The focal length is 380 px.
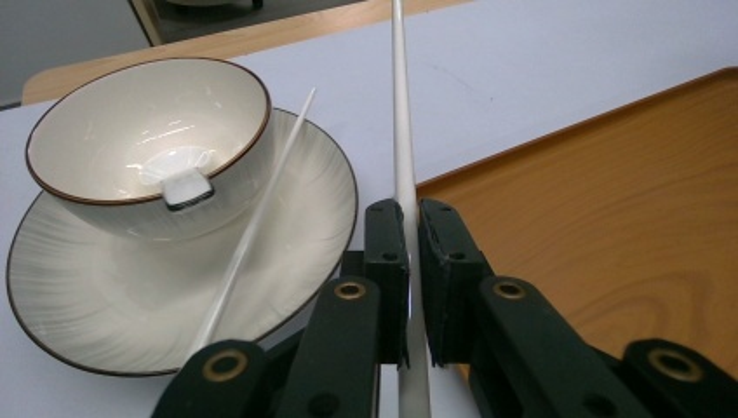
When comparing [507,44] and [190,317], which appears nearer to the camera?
[190,317]

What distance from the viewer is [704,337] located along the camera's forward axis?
0.191 meters

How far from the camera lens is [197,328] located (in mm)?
188

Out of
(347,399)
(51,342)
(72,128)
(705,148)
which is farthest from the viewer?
(705,148)

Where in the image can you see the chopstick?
(401,131)

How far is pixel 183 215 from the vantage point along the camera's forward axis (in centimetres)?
16.7

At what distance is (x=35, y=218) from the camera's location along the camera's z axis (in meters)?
0.202

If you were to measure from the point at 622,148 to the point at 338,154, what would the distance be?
0.210 m

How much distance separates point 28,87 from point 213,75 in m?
0.272

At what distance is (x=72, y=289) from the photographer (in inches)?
7.62

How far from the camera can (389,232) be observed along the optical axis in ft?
0.295

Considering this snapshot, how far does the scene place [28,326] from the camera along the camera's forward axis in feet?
0.540

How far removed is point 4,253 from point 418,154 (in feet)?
0.872

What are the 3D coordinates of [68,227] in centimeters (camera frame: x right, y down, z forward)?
(-17.1, 1.0, 21.3)

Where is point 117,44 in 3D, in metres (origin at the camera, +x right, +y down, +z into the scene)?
(-0.755, -0.494, 1.123)

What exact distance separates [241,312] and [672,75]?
0.407 metres

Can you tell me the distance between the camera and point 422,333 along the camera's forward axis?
88 millimetres

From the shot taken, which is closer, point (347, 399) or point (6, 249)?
point (347, 399)
